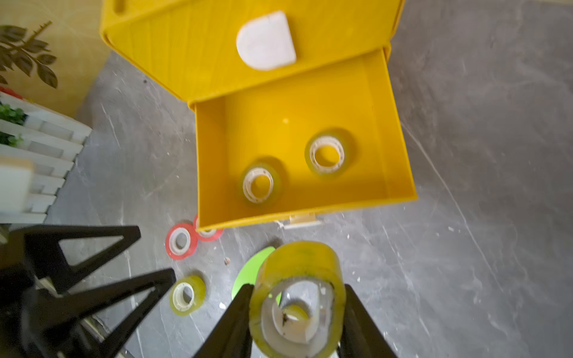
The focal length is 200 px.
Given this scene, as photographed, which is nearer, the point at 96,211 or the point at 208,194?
the point at 208,194

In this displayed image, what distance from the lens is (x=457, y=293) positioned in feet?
0.790

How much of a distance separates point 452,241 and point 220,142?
306mm

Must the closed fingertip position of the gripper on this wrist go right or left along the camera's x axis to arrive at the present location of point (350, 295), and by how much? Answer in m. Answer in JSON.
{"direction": "right", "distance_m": 0.024}

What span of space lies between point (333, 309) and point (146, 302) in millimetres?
162

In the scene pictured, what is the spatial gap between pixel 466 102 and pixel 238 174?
1.054 ft

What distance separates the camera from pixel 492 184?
254 millimetres

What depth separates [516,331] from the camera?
22.3cm

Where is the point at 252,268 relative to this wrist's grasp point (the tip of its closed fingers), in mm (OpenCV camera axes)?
(-56, 66, 189)

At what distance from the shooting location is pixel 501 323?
8.94 inches

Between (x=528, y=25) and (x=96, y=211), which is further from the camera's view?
(x=96, y=211)

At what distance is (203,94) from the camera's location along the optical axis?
7.18 inches

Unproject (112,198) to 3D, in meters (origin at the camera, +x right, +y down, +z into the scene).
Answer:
(-0.332, 0.032, 0.371)

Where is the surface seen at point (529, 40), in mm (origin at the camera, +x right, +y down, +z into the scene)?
(329, -181, 278)

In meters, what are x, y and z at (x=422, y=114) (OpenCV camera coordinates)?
(0.186, -0.086, 0.288)

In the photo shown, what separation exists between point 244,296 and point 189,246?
27.5 cm

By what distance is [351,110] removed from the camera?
226 mm

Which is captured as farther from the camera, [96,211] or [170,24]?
[96,211]

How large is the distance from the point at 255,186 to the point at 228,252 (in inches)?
5.28

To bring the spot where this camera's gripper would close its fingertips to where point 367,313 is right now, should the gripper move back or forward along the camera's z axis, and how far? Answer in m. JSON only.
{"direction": "back", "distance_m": 0.021}

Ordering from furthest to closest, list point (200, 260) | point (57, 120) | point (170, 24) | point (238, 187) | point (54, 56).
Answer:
point (54, 56) > point (57, 120) > point (200, 260) > point (238, 187) > point (170, 24)

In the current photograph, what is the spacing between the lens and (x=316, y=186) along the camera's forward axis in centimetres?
21.9

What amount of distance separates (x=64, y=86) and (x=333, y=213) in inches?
25.58

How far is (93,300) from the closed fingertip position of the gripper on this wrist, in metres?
0.138

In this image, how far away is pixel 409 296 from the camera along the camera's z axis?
250 mm

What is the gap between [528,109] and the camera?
0.262 m

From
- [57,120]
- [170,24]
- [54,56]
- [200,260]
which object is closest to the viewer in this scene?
[170,24]
